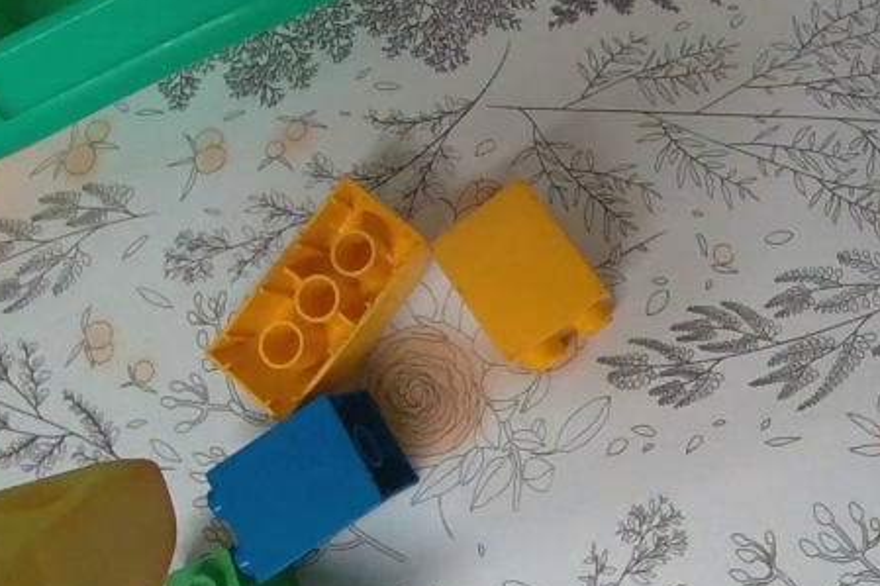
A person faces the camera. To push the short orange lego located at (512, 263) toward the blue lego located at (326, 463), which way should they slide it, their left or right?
right
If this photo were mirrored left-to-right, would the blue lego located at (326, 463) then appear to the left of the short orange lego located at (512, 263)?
no
